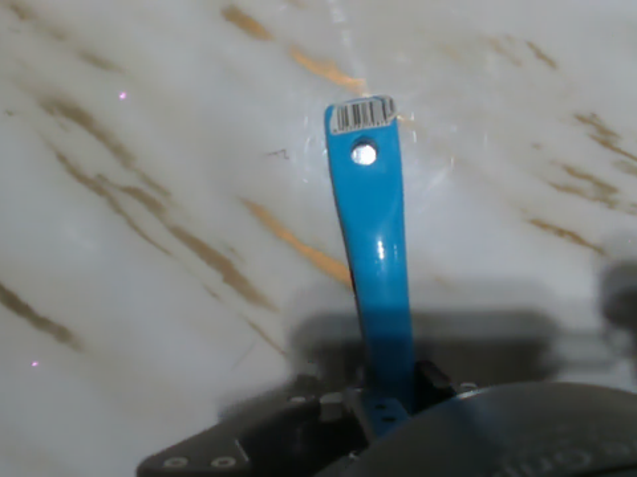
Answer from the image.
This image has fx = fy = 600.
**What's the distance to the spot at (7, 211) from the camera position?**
about 22.8cm

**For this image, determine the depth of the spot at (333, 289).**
about 22.2cm

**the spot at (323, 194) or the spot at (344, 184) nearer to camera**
the spot at (344, 184)

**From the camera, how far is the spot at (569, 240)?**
about 21.9cm

